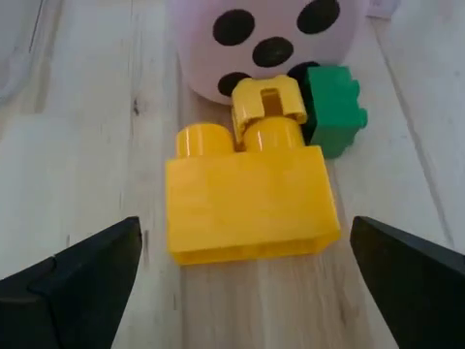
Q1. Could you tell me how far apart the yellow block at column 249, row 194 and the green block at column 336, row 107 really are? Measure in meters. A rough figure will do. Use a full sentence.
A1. The distance separating the yellow block at column 249, row 194 and the green block at column 336, row 107 is roughly 0.05 m.

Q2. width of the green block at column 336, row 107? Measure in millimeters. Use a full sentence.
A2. The span of the green block at column 336, row 107 from edge to edge is 25 mm.

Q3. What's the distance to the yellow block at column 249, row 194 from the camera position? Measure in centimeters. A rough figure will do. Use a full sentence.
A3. From the lens, the yellow block at column 249, row 194 is about 12 cm away.

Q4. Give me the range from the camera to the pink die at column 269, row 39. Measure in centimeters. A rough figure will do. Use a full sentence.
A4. The estimated depth of the pink die at column 269, row 39 from the camera is 13 cm.

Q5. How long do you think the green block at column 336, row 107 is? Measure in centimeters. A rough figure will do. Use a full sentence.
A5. In the real world, the longest dimension of the green block at column 336, row 107 is about 4 cm.

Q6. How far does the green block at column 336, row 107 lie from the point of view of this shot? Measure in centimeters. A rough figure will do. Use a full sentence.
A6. The green block at column 336, row 107 appears at a camera distance of 13 cm.

